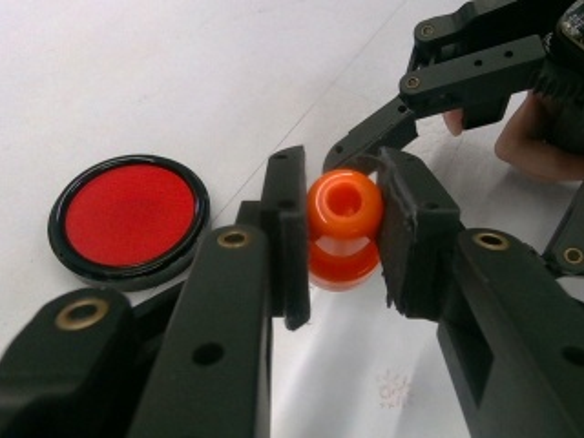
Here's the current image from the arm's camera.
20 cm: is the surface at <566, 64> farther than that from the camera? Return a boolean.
false
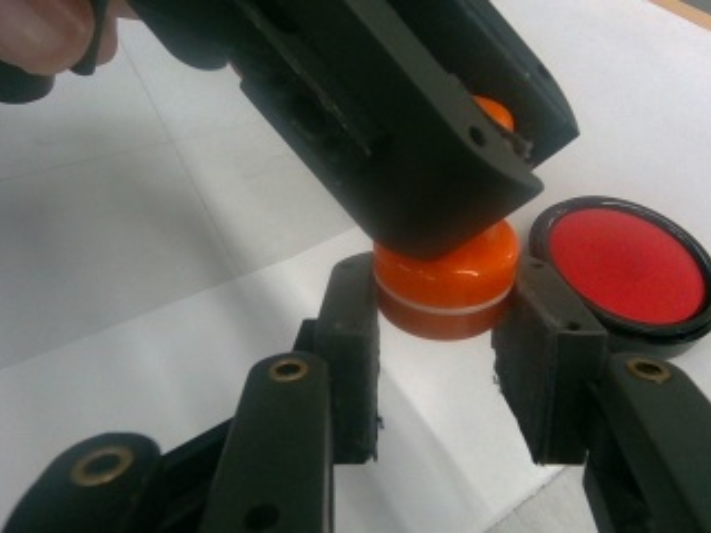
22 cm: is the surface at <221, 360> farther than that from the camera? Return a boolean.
false
